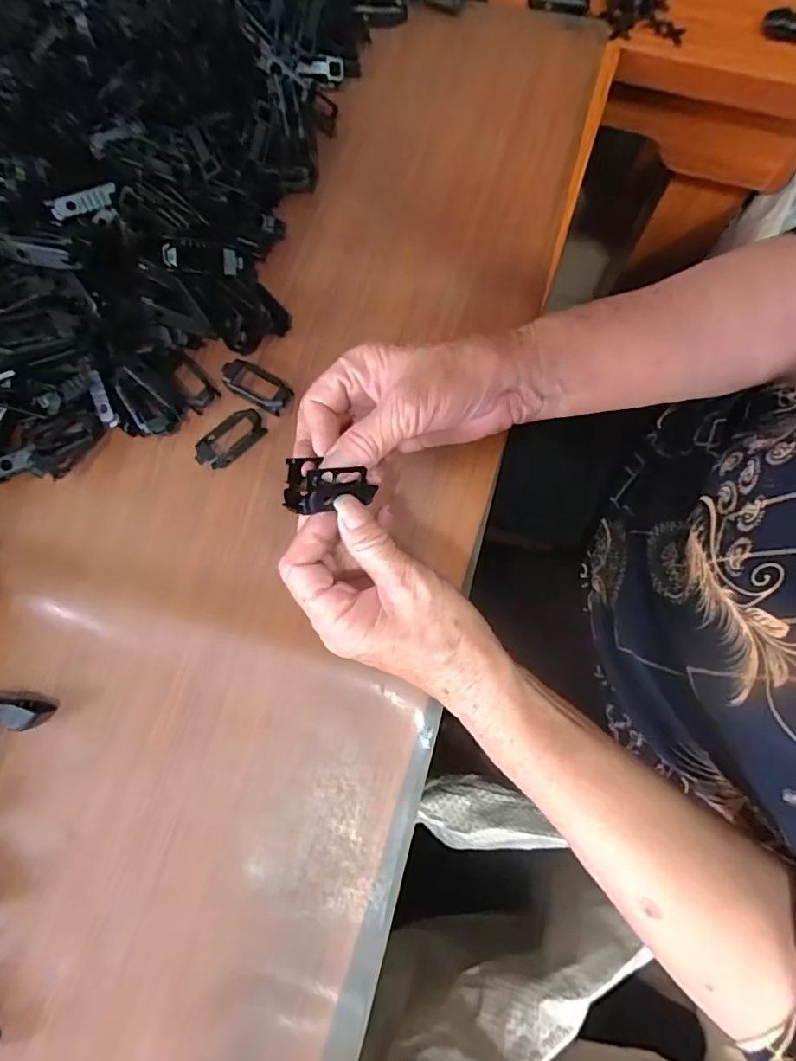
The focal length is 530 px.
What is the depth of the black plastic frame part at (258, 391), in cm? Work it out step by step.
Edges: (222, 366), (288, 405)
True size ≈ 5.4 cm
Size in the image = √((288 − 222)² + (405 − 366)²) = 77 px
Distance = focal length × true size / size in the image = 530 × 5.4 / 77 = 37.2 cm
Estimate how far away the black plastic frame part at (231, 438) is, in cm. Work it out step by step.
Edges: (199, 464), (261, 414)
True size ≈ 5.5 cm
Size in the image = √((261 − 199)² + (464 − 414)²) = 80 px
Distance = focal length × true size / size in the image = 530 × 5.5 / 80 = 36.4 cm
